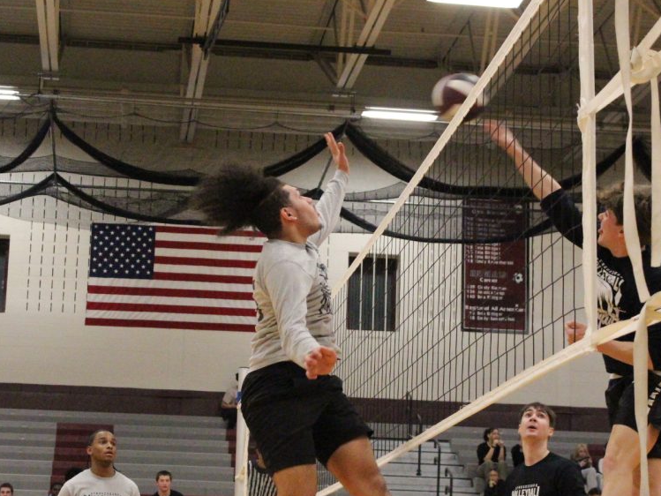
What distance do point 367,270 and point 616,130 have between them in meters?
4.76

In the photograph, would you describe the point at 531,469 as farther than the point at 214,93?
No

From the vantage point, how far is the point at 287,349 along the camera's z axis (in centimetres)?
454

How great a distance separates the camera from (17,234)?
19.9 metres

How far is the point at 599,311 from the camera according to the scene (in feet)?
17.3

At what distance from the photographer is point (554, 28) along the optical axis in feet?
60.7

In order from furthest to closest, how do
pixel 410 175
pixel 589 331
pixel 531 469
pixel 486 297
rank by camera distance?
pixel 486 297
pixel 410 175
pixel 531 469
pixel 589 331

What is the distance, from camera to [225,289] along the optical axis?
786 inches

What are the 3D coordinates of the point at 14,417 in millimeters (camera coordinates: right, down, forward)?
(-5213, 2805, 18787)

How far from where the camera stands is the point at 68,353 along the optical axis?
64.9 ft

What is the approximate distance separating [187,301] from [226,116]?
3.29 metres

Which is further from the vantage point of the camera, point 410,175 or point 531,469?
point 410,175

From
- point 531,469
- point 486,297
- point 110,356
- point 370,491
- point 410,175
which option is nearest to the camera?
point 370,491

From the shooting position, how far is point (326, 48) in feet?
56.5

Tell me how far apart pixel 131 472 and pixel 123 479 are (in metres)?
8.56

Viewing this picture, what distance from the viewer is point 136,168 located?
14.9m

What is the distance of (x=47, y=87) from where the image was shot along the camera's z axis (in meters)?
19.3

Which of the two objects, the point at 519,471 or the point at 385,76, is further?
the point at 385,76

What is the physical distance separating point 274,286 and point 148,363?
15646 mm

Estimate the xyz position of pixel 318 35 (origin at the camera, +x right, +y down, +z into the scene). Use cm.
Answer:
(-21, -361, 1953)

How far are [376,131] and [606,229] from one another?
13.6 metres

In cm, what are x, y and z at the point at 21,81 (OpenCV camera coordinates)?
(-531, -286, 1957)

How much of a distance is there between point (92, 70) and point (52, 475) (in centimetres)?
724
